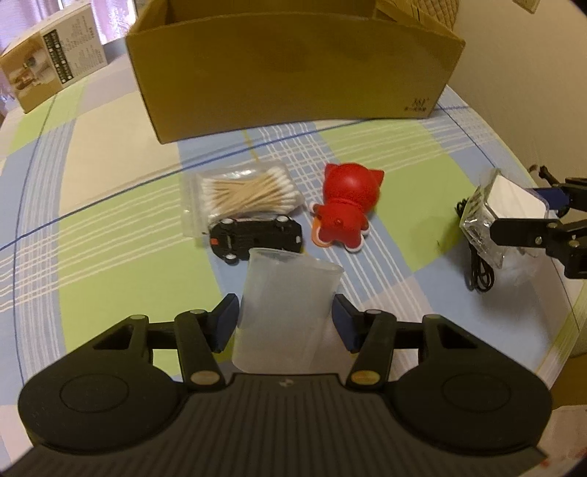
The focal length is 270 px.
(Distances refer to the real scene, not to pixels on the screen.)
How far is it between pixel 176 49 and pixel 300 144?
5.87 inches

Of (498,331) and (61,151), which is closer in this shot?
(498,331)

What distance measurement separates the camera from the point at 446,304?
7.67 inches

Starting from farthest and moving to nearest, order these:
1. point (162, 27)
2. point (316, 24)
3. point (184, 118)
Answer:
1. point (184, 118)
2. point (316, 24)
3. point (162, 27)

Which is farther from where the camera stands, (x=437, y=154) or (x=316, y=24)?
(x=437, y=154)

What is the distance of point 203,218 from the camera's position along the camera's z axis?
0.197 m

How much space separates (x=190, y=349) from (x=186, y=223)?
0.513ft

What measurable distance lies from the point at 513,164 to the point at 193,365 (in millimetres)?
446

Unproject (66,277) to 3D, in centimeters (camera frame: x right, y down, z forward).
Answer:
(-19.2, 3.8, 18.0)

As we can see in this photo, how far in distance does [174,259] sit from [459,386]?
7.81 inches

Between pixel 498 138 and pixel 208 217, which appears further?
pixel 498 138

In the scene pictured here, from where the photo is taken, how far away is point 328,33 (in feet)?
0.591

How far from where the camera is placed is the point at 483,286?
0.643 ft

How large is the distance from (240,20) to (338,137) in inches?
6.17

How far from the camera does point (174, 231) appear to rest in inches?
8.24

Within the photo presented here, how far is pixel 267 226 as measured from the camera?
190mm

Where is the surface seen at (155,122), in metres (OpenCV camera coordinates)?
(-0.124, -0.104, 0.222)

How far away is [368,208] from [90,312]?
23.5cm

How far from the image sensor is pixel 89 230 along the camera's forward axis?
20.2cm

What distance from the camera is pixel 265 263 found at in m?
0.129

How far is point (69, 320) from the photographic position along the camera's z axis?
6.45 inches

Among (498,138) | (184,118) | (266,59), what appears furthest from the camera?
(498,138)

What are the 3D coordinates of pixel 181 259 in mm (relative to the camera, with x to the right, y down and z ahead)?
(-80, 20, 199)
